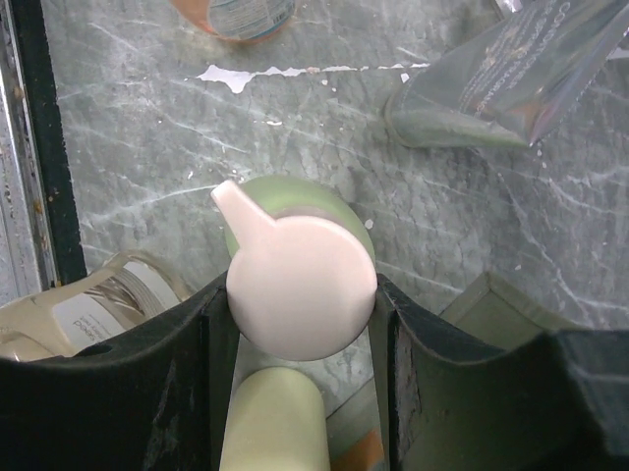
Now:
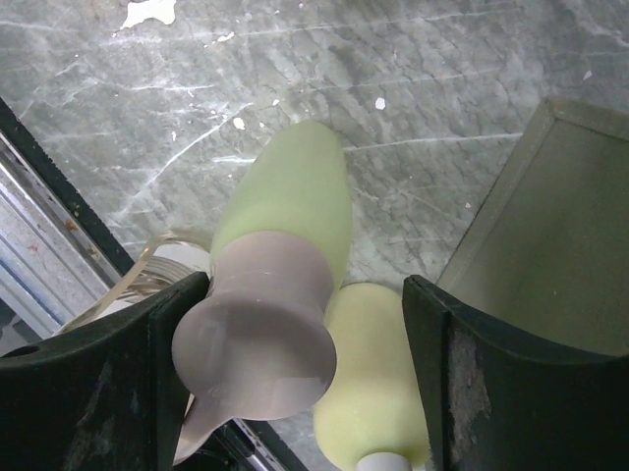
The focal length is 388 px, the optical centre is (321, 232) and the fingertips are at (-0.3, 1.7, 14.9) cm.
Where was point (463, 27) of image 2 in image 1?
[447, 197]
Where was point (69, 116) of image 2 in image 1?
[106, 117]
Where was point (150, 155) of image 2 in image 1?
[160, 180]
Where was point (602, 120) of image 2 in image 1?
[523, 304]
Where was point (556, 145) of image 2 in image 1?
[486, 310]
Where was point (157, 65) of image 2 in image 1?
[208, 116]
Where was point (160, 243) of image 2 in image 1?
[129, 259]
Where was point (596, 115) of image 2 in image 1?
[518, 298]
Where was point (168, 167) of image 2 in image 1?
[170, 197]
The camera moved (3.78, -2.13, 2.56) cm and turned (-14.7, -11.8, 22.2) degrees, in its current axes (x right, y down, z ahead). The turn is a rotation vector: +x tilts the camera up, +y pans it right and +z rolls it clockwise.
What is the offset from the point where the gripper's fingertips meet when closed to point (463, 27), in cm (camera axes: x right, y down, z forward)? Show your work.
Match in image 1: (447, 197)
Lens distortion: small
Without the rotation = (447, 197) rotated by (14.7, 11.8, -22.2) degrees = (507, 14)
Disparity in x = 507 - 463 = 44 px
Pixels from centre = 507 - 321 = 186 px
Depth = (focal length × move right - pixels from centre × move ahead) / disparity = (388 × 3.78 - 186 × 2.56) / 44 = (1466.64 - 476.16) / 44 = 990.48 / 44 = 22.5 cm
Right of the camera ≈ 8.3 cm
Down from the camera ≈ -12.0 cm
Offset = (right, down, depth) - fingertips = (8.3, -12.0, 22.5) - (-0.3, 1.7, 14.9) = (8.6, -13.7, 7.6) cm
Between the fingers? no
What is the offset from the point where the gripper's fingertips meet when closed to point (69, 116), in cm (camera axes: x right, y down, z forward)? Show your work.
Match in image 1: (106, 117)
Lens distortion: small
Without the rotation = (106, 117) rotated by (14.7, 11.8, -22.2) degrees = (142, 96)
Disparity in x = 142 - 69 = 73 px
Pixels from centre = 142 - 321 = -179 px
Depth = (focal length × move right - pixels from centre × move ahead) / disparity = (388 × 3.78 - (-179) × 2.56) / 73 = (1466.64 - (-458.24)) / 73 = 1924.88 / 73 = 26.4 cm
Right of the camera ≈ -17.4 cm
Down from the camera ≈ -8.1 cm
Offset = (right, down, depth) - fingertips = (-17.4, -8.1, 26.4) - (-0.3, 1.7, 14.9) = (-17.1, -9.8, 11.5) cm
Between the fingers? no
